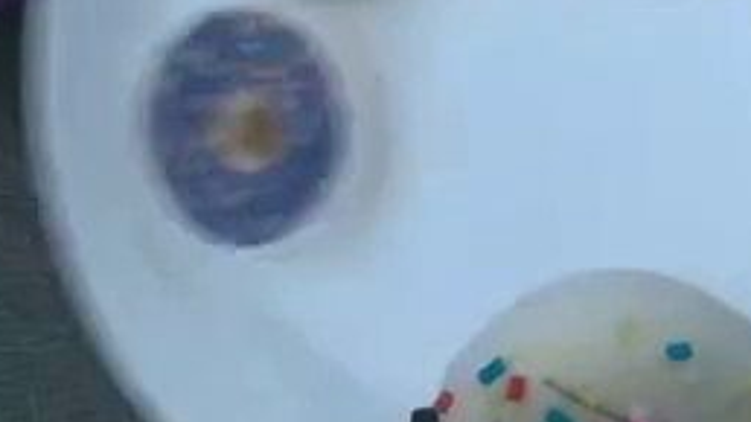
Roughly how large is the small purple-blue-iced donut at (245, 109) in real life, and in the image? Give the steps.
Actual size ≈ 4.6 cm
Edges: (250, 10), (250, 245)
Size in pixels = 245 - 10 = 235 px
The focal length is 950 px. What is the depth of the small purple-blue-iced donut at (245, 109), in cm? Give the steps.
Depth = focal length * actual size / size in pixels = 950 * 4.6 / 235 = 18.6 cm
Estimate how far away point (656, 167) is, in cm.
18.1
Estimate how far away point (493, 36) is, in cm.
18.7
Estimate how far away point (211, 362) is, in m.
0.201
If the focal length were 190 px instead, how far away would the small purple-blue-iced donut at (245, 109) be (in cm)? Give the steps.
Depth = focal length * actual size / size in pixels = 190 * 4.6 / 235 = 3.7 cm
